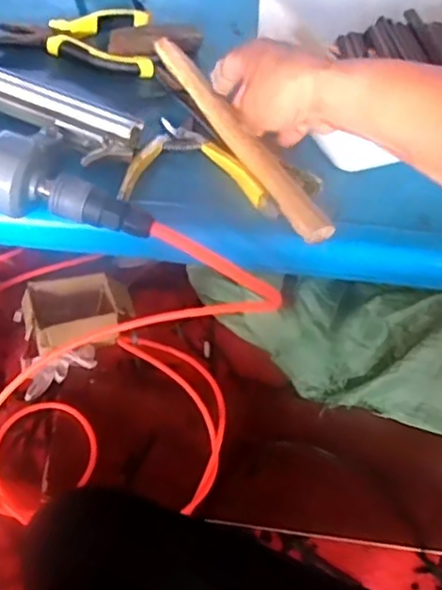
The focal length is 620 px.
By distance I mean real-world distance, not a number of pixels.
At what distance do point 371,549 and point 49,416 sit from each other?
0.498m

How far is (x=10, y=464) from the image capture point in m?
0.825

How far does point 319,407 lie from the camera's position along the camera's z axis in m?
0.946

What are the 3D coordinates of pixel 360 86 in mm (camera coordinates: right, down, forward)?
(82, -123, 419)

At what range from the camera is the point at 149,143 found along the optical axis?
0.529m

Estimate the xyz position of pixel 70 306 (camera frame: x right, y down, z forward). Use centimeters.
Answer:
(-24.3, 2.1, 97.1)

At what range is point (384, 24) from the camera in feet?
2.212

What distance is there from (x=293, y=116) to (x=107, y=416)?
0.579m

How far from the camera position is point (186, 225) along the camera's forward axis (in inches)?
19.08

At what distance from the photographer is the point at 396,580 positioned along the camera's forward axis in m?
0.829

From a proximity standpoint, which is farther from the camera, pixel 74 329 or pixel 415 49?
pixel 74 329

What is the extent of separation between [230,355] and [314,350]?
13.5 cm

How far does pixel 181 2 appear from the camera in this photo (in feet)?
2.251

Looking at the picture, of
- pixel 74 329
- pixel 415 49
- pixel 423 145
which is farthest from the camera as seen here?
pixel 74 329

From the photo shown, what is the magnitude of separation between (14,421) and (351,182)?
59.2 centimetres

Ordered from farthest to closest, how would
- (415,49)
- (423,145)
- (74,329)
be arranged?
(74,329) → (415,49) → (423,145)

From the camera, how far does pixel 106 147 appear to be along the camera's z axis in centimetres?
48.8

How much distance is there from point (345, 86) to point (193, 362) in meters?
0.621

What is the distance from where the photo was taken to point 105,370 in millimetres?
934

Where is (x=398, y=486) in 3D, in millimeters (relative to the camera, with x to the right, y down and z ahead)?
(252, 280, 897)

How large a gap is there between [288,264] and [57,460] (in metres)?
0.517
